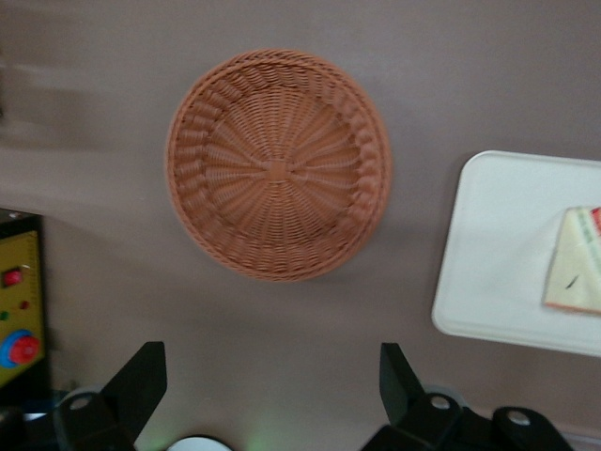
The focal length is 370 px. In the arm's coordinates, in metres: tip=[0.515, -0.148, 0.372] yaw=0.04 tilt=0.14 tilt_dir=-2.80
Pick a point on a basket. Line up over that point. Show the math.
Basket: at (279, 164)
Where the gripper would land: (327, 214)
Error right in the picture ≈ -0.065 m
Error up in the picture ≈ 0.070 m
Picture right, in the arm's axes = (cos(yaw), sin(yaw)) = (cos(0.04), sin(0.04)) = (0.999, 0.040)
Picture up, in the arm's axes = (-sin(yaw), cos(yaw)) = (-0.040, 0.999)
Move = error right · picture right + error up · picture up = -0.065 · (0.999, 0.040) + 0.070 · (-0.040, 0.999) = (-0.068, 0.067) m
New position = tip + move = (0.515, -0.148) + (-0.068, 0.067) = (0.447, -0.081) m
Length of the move = √((-0.068)² + 0.067²) = 0.095 m
Lined up to begin with (within 0.02 m)? 0.095 ≥ 0.02, so no
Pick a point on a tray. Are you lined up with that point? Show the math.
Tray: at (493, 264)
Where the gripper would land: (327, 214)
Error right in the picture ≈ 0.233 m
Error up in the picture ≈ -0.071 m
Picture right, in the arm's axes = (cos(yaw), sin(yaw)) = (cos(0.04), sin(0.04)) = (0.999, 0.040)
Picture up, in the arm's axes = (-sin(yaw), cos(yaw)) = (-0.040, 0.999)
Move = error right · picture right + error up · picture up = 0.233 · (0.999, 0.040) + (-0.071) · (-0.040, 0.999) = (0.236, -0.062) m
New position = tip + move = (0.515, -0.148) + (0.236, -0.062) = (0.751, -0.210) m
Length of the move = √(0.236² + (-0.062)²) = 0.244 m
Lined up (within 0.02 m)? 0.244 ≥ 0.02, so no
